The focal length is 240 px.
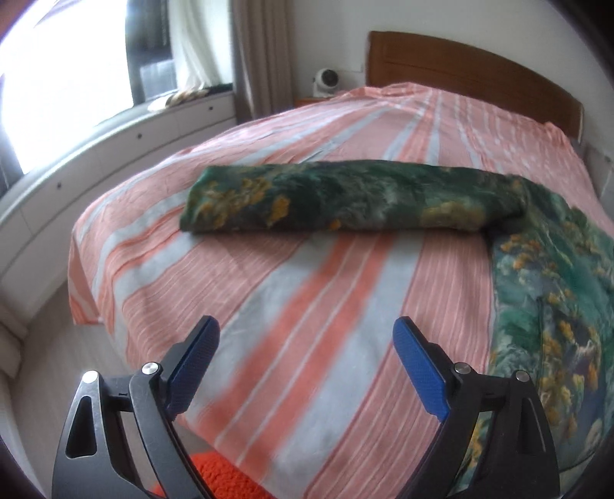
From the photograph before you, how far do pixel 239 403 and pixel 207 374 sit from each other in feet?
0.093

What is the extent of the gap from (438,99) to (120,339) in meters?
1.592

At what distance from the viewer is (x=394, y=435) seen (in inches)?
3.93

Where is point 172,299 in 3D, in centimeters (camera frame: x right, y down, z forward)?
(-10.5, 3.5, 16.5)

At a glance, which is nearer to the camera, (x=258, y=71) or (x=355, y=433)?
(x=355, y=433)

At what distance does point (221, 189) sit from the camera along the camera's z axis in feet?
0.762

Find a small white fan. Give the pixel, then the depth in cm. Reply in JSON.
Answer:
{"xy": [326, 81], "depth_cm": 152.6}

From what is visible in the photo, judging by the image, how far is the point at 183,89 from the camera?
5.069ft

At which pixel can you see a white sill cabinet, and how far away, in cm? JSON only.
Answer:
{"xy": [115, 154], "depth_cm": 91.8}

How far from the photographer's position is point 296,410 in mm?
116

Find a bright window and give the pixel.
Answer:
(65, 77)

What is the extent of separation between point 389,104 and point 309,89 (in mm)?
1292

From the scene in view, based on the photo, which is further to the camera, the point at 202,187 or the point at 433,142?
the point at 433,142

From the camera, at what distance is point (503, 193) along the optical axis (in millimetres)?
208

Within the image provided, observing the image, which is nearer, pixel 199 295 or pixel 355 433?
pixel 355 433

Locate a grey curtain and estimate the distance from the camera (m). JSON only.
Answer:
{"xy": [261, 58], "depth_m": 1.348}

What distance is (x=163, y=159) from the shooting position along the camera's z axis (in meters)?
1.219

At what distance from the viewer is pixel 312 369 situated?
0.135 metres

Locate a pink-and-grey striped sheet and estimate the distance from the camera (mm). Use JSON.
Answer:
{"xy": [307, 292], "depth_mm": 177}

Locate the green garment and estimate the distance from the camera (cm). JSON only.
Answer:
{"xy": [345, 200], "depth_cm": 21.7}

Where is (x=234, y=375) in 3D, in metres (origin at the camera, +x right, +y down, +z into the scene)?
(-0.044, 0.076, 0.131)

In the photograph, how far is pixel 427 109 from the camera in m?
0.884

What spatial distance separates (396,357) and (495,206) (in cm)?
20.8
